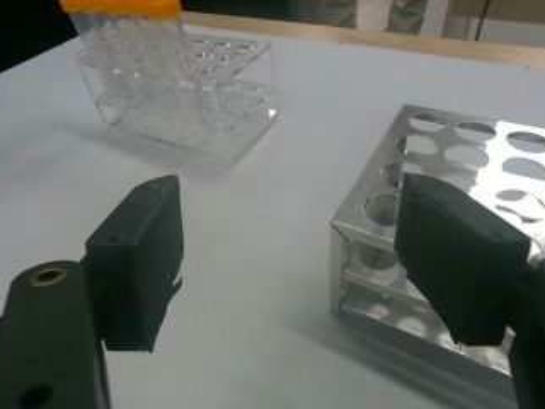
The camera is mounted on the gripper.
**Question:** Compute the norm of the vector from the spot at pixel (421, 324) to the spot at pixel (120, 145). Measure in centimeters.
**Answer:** Around 29.1 cm.

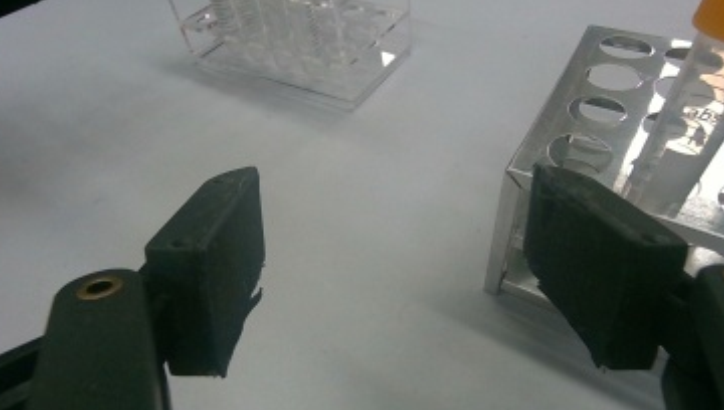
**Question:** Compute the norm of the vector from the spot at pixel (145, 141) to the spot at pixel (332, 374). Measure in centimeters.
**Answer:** Around 20.2 cm.

